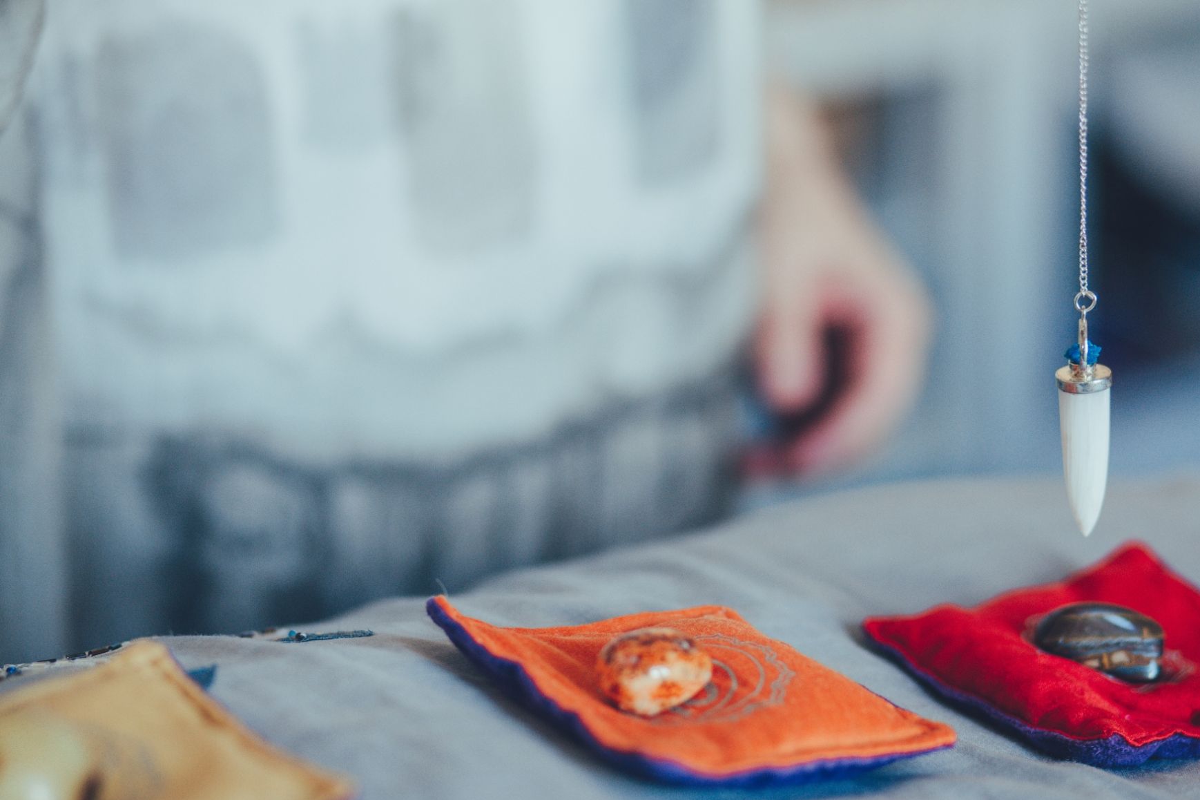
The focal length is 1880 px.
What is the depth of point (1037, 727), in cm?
42.4
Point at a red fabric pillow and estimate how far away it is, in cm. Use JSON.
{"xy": [1111, 709], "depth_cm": 42.0}
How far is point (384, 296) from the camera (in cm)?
59.3
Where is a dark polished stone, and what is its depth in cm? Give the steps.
Pixel: (1105, 639)
Edges: (1038, 624), (1161, 653)
Size in the image = √((1161 - 1038)² + (653 - 624)²) = 126 px
True size ≈ 3.0 cm
Depth = focal length · true size / size in the image = 1880 · 3.0 / 126 = 44.8 cm
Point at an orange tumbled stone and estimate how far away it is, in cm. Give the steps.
Pixel: (652, 669)
Edges: (598, 675), (712, 664)
Size in the image = √((712 - 598)² + (675 - 664)²) = 115 px
True size ≈ 2.3 cm
Depth = focal length · true size / size in the image = 1880 · 2.3 / 115 = 37.6 cm
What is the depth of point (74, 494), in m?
0.549
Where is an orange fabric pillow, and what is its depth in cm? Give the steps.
Pixel: (721, 720)
Edges: (431, 617), (953, 741)
Size in the image = √((953 - 431)² + (741 - 617)²) = 537 px
True size ≈ 11.1 cm
Depth = focal length · true size / size in the image = 1880 · 11.1 / 537 = 38.9 cm
